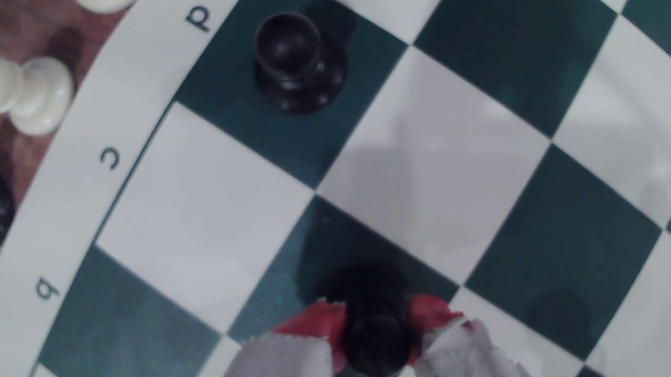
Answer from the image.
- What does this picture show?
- A gripper with red and grey fingers is at a black chess piece on a green and white chessboard, with another black piece nearby and white pieces off to the side.
- what depth is the chessboard located at (x=211, y=221) at
- 125 millimetres
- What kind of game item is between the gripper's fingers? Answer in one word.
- Piece
- distance from pixel (x=602, y=338) to the chessboard located at (x=211, y=221)?
- 93 millimetres
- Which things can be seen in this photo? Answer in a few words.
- Chessboard, black and white chess pieces, gripper fingers
